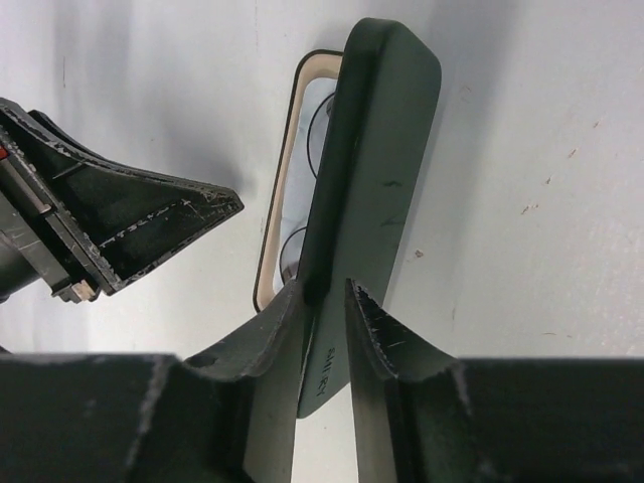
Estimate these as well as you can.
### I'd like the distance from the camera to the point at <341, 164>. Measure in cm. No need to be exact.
It's 14 centimetres away.

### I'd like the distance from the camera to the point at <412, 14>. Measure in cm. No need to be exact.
It's 20 centimetres away.

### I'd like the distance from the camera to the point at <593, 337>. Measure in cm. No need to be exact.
It's 18 centimetres away.

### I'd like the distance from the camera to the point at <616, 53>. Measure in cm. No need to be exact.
It's 16 centimetres away.

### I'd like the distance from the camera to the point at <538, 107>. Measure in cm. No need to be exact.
It's 18 centimetres away.

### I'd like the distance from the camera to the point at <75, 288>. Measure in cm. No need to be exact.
It's 19 centimetres away.

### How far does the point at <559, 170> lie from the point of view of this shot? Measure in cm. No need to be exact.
Maybe 18 centimetres.

